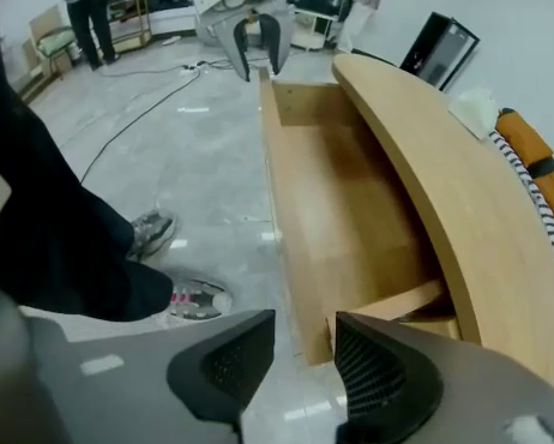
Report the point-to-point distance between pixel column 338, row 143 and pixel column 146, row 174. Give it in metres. 0.713 m
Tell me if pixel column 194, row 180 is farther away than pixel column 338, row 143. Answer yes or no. yes
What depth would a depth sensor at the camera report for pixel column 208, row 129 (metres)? 0.771 m
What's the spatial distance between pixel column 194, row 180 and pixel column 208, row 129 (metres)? 0.304 m
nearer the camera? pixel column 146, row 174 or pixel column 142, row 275 pixel column 142, row 275
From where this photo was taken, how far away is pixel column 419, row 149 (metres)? 0.135 m
